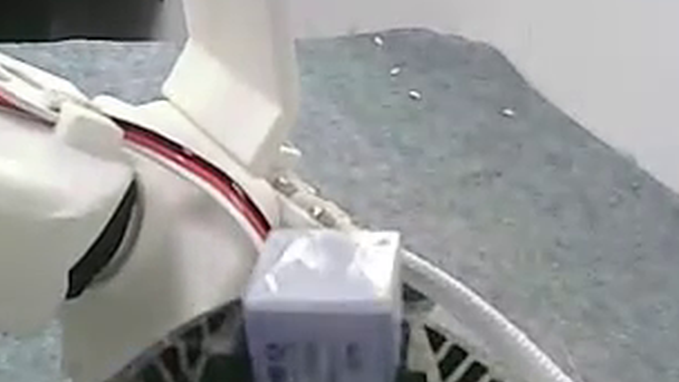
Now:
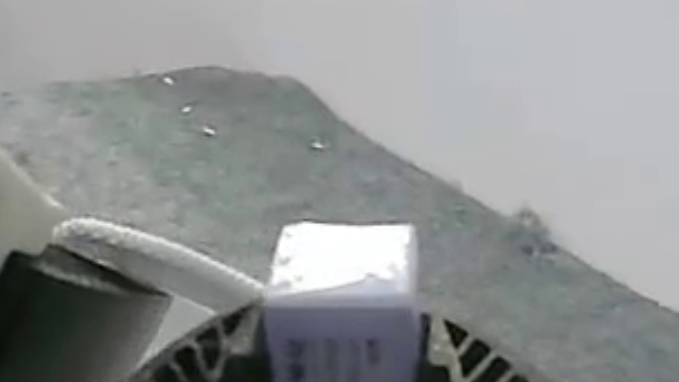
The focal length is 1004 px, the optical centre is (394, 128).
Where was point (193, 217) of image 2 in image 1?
[402, 178]
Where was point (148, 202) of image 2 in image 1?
[365, 161]
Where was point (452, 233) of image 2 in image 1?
[627, 206]
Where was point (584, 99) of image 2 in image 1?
out of view
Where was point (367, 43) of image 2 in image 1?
[560, 21]
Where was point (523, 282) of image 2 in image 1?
out of view
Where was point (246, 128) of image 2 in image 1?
[447, 92]
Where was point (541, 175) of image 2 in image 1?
out of view
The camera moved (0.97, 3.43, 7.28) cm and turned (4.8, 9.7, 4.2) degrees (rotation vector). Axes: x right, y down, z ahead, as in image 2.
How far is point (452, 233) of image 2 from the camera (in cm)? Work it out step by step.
In image 1: (627, 206)
Lens distortion: small
Corrected for the turn = (627, 206) rotated by (-4.8, -9.7, -4.2) degrees = (462, 278)
Parallax in y = 278 − 233 = 45 px
Pixels from centre = 278 − 128 = 150 px
Depth = (focal length × move down − pixels from centre × move ahead) / parallax = (1004 × 3.43 − 150 × 7.28) / 45 = (3443.72 − 1092) / 45 = 2351.72 / 45 = 52.3 cm
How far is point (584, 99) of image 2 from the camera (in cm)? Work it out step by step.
In image 1: out of view, so can't triangulate
Depth by eye ≈ 51.0 cm
